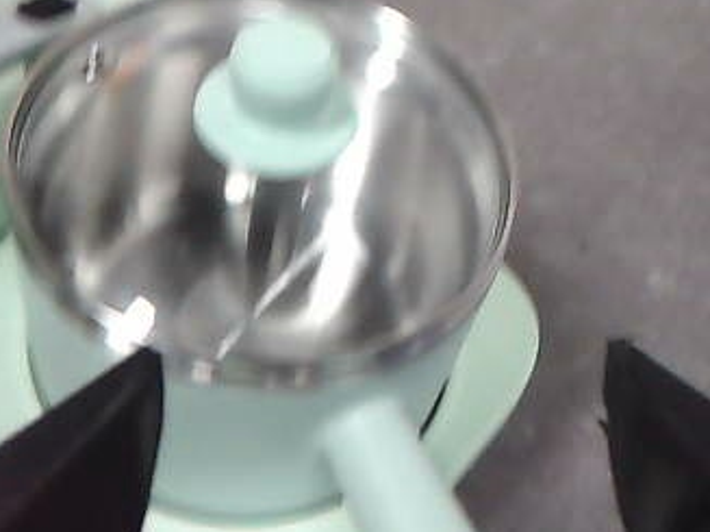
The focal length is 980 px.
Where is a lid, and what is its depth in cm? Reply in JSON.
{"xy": [222, 233], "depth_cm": 34.7}
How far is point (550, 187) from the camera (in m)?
0.525
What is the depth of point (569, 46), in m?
0.616
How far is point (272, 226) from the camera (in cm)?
34.1
